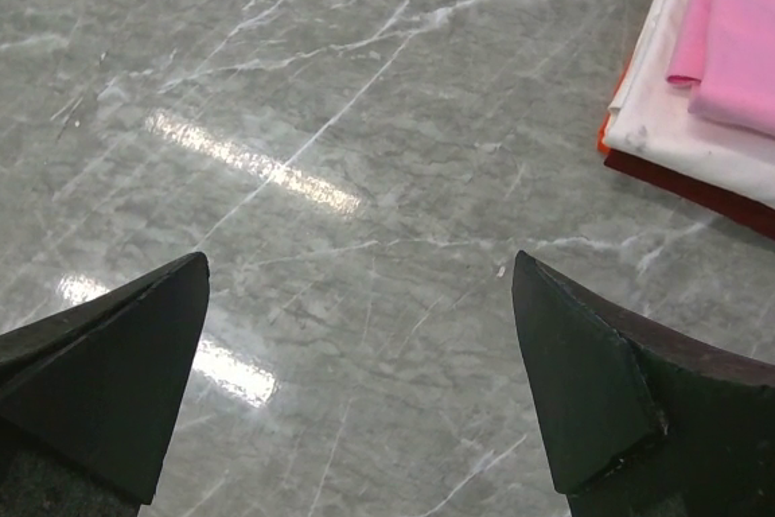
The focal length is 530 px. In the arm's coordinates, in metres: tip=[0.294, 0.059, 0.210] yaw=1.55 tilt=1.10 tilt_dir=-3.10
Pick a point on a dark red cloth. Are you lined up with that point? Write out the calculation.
Dark red cloth: pixel (774, 224)
Where the gripper would land if lowered straight down: (409, 296)
Error right in the picture ≈ 0.214 m
Error up in the picture ≈ 0.039 m
Picture right, in the arm's axes = (cos(yaw), sin(yaw)) = (cos(1.55), sin(1.55)) = (0.021, 1.000)
Picture up, in the arm's axes = (-sin(yaw), cos(yaw)) = (-1.000, 0.021)
Move = error right × picture right + error up × picture up = 0.214 × (0.021, 1.000) + 0.039 × (-1.000, 0.021) = (-0.035, 0.215) m
Target = tip + move = (0.294, 0.059) + (-0.035, 0.215) = (0.259, 0.274) m
Length of the move = √((-0.035)² + 0.215²) = 0.218 m
Lined up (within 0.02 m)? 0.218 ≥ 0.02, so no
